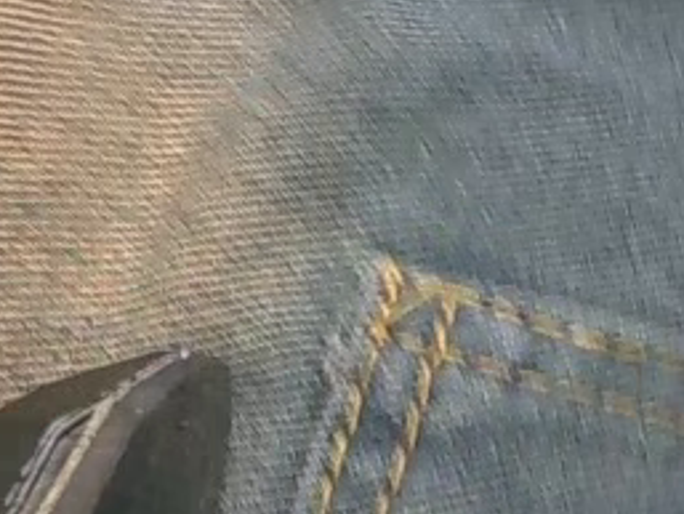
distance camera to the surface at <272, 33> ... 12 centimetres
the surface at <661, 89> camera range ... 12 centimetres
the surface at <512, 451> camera depth ... 10 centimetres
the surface at <344, 206> camera distance ... 11 centimetres
the surface at <1, 6> distance from lens ... 12 centimetres
the surface at <512, 451> → the surface at <1, 6> length ... 7 centimetres
